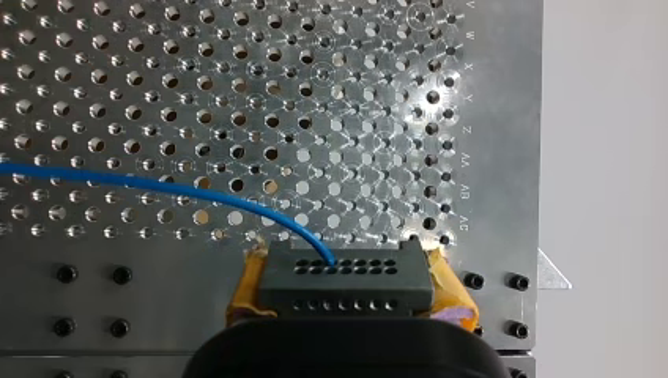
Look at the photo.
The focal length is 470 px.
Query: Camera-to-pixel (x=226, y=77) range?
Result: 285 mm
Query: depth of pixel (x=629, y=248)
Result: 332 mm
Query: How much distance lies between pixel (x=629, y=248) and pixel (x=591, y=344), point to point?
Result: 72 mm
Query: Which of pixel (x=3, y=292) and pixel (x=591, y=344) is the camera farther from?
Result: Pixel (x=591, y=344)
Query: What's the distance to pixel (x=126, y=136) from the camera position?
Result: 278 mm
Query: If you stretched a string from pixel (x=226, y=77) straight to pixel (x=126, y=136), how long would it be?
Result: 67 mm
Query: What's the range from the camera to pixel (x=98, y=312)?
Result: 274 mm
Query: please estimate depth for pixel (x=27, y=177)
Result: 269 mm
